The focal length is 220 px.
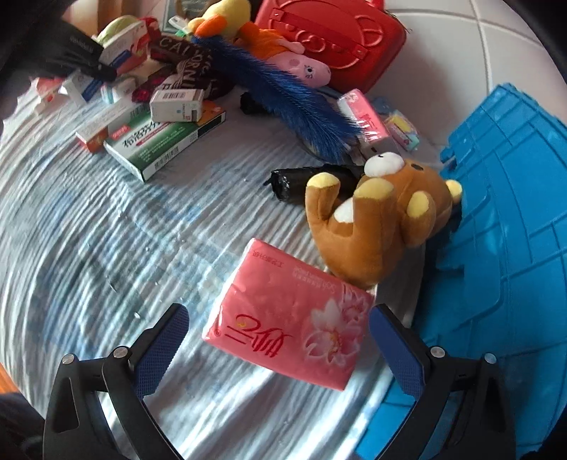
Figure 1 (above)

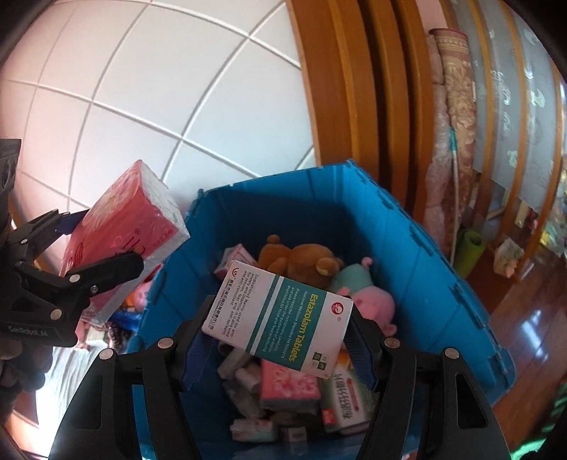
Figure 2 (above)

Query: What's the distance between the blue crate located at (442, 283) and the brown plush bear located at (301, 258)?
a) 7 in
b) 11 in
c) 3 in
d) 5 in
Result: b)
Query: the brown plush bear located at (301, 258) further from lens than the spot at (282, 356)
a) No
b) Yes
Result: b)
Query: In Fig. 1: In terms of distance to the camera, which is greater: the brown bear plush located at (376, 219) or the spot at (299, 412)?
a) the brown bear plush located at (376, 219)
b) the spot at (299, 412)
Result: b)
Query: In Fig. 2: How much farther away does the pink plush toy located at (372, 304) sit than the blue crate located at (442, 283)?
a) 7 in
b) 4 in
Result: b)
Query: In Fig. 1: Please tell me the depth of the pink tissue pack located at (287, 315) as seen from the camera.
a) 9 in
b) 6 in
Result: b)
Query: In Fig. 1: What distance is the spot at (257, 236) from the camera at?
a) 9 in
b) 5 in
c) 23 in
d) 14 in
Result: a)
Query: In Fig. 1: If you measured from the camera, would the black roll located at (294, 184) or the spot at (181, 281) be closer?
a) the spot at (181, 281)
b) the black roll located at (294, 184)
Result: a)
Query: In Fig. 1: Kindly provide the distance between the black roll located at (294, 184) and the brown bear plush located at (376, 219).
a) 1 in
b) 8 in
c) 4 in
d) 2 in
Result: c)
